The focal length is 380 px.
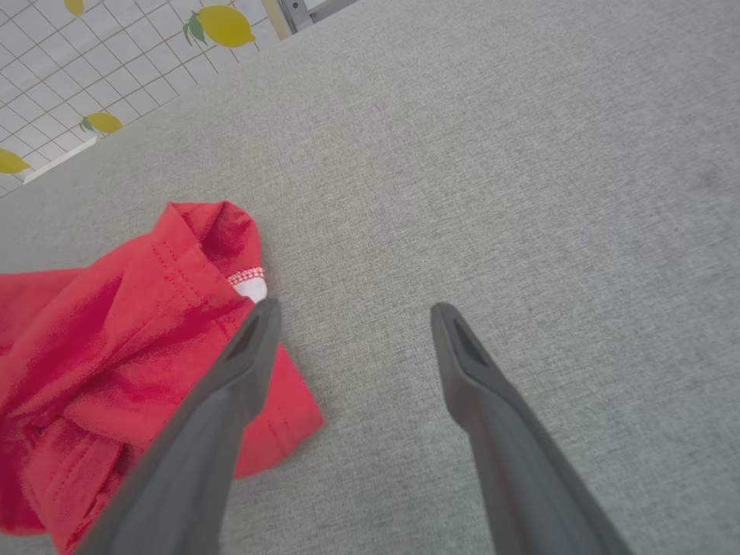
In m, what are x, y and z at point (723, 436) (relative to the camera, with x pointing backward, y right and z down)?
(-0.125, 0.113, 0.051)

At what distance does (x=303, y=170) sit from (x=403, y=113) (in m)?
0.067

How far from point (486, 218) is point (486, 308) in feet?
0.145

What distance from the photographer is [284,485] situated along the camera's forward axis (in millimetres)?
146

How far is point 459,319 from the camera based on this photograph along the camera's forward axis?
0.097 meters

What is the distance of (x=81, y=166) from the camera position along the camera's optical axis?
1.021 feet

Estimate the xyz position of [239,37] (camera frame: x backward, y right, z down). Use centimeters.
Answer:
(-72.1, -25.8, -47.6)

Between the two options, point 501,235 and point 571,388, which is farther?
point 501,235

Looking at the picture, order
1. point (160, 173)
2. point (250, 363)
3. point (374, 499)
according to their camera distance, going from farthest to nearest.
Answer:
point (160, 173) → point (374, 499) → point (250, 363)

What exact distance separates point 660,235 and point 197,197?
0.239 m

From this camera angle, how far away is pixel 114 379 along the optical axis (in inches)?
6.44

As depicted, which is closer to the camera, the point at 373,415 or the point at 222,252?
the point at 373,415

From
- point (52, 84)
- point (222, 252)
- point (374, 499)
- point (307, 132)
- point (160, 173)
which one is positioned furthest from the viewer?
point (52, 84)

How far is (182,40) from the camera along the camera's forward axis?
2.276ft

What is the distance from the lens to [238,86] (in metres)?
0.292

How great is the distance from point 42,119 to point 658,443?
1.052m

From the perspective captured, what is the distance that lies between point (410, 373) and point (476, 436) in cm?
7.8

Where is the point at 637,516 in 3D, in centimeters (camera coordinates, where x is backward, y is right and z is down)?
(-12.2, 8.4, 7.5)

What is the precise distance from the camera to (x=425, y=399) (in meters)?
0.149

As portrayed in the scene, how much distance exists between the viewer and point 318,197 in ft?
0.673

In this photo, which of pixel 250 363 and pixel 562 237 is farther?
pixel 562 237

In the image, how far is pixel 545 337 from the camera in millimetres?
151

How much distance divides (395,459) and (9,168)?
1095 millimetres
